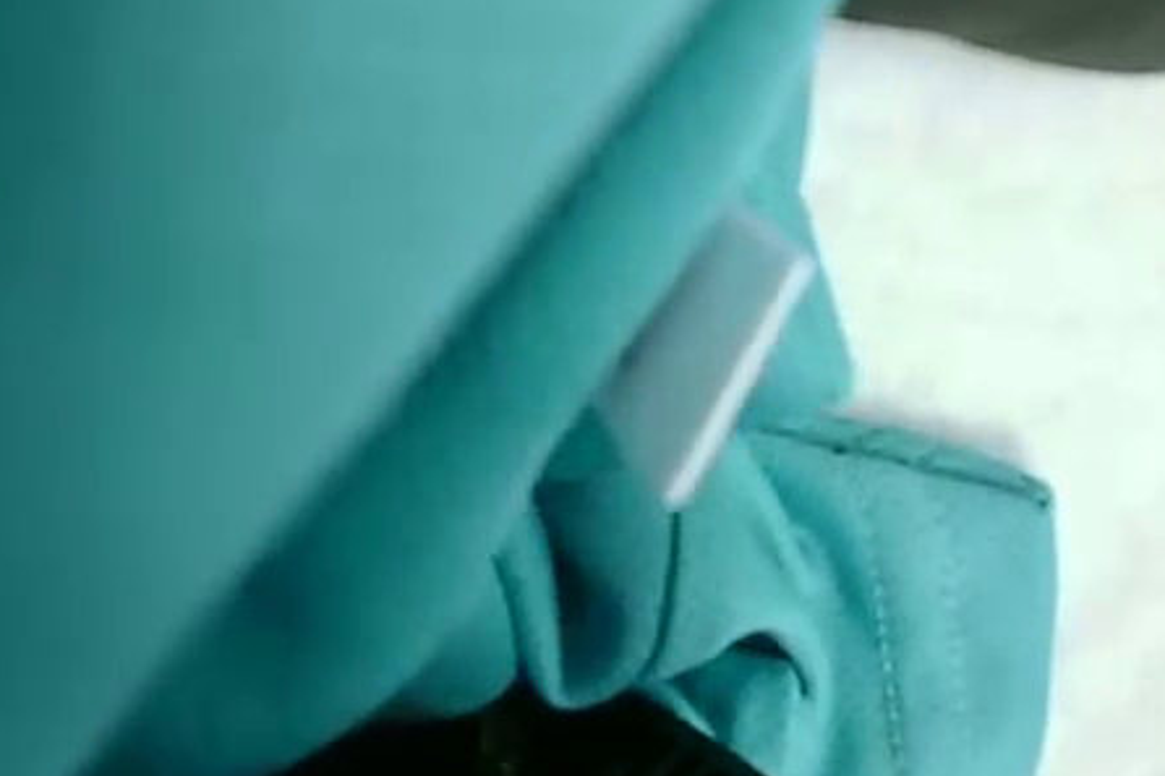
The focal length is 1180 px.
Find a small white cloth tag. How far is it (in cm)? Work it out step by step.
Pixel: (683, 380)
Opposite edges: (631, 466), (778, 231)
Apparent size = √((778 − 631)² + (466 − 231)²) = 277 px
Physical size ≈ 1.1 cm
Depth = focal length × physical size ÷ apparent size = 1180 × 1.1 ÷ 277 = 4.7 cm
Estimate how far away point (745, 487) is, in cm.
8.5
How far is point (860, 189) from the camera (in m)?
0.08
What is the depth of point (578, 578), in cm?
8.7
